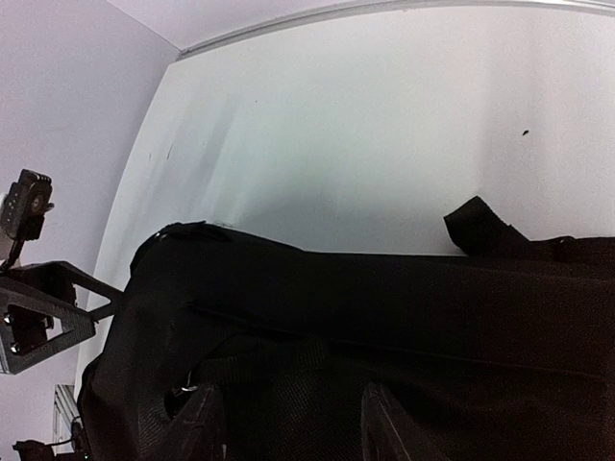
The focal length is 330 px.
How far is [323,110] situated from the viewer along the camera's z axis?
311 millimetres

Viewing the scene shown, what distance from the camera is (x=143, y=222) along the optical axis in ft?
1.500

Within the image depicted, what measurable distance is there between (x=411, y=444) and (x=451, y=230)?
166 mm

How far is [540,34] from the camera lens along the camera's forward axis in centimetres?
19.8

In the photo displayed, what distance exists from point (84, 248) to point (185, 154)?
0.300m

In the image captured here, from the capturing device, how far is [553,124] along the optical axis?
0.611 feet

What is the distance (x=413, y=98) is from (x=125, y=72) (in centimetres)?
53.1

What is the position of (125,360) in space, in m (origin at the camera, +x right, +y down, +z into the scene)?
(-0.128, 0.095, 0.206)

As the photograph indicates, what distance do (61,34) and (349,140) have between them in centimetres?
53.7

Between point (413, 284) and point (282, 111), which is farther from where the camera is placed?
point (282, 111)

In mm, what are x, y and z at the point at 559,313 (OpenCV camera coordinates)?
(115, 37, 113)

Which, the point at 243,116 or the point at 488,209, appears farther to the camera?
the point at 243,116

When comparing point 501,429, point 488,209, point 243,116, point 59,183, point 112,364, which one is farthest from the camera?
point 59,183

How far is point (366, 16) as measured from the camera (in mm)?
310

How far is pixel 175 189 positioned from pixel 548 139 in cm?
42.1

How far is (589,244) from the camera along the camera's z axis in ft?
0.501

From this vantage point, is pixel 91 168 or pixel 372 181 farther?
pixel 91 168

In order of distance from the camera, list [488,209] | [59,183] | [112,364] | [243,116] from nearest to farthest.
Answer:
1. [488,209]
2. [112,364]
3. [243,116]
4. [59,183]

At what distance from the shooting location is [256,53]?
40.2 centimetres

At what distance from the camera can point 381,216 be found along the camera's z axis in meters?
0.252

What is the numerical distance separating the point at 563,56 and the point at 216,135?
388mm

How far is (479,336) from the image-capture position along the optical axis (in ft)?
0.428

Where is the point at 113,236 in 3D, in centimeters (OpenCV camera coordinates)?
(-32.4, 1.0, 51.2)
